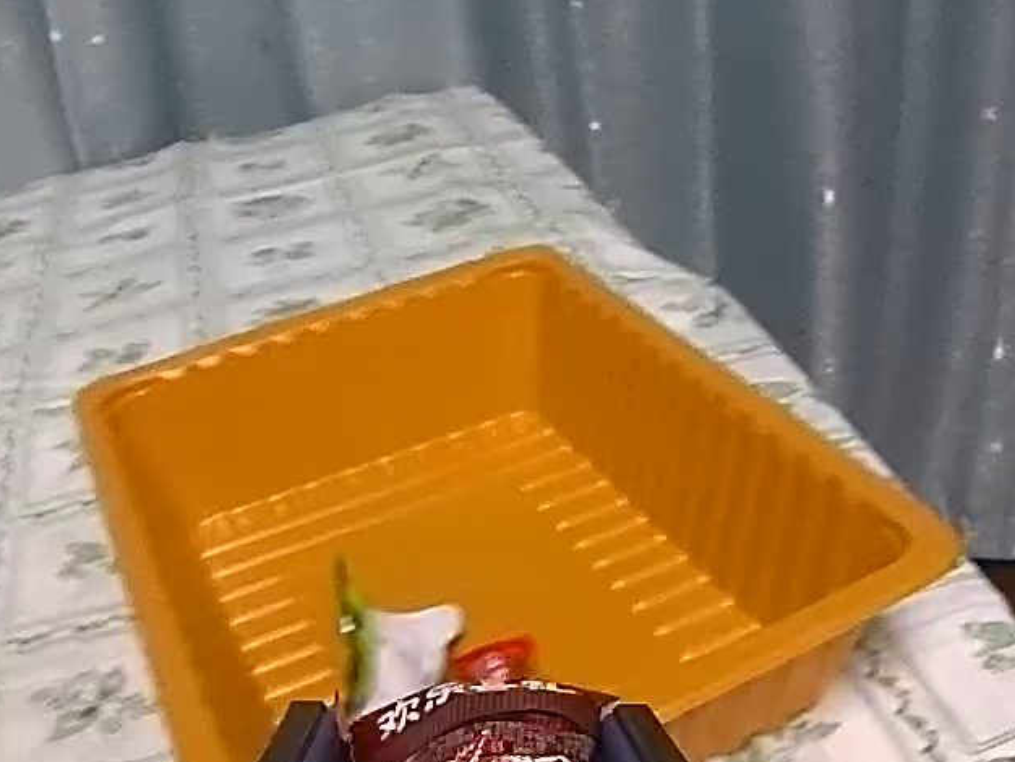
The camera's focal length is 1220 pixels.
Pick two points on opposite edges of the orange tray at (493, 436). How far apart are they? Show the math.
Physical size ≈ 21.9 cm
Opposite edges: (142, 643), (824, 439)
Size in pixels = √((824 − 142)² + (643 − 439)²) = 712 px
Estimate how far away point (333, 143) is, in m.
0.89
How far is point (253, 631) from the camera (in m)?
0.43
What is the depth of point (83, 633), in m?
0.44
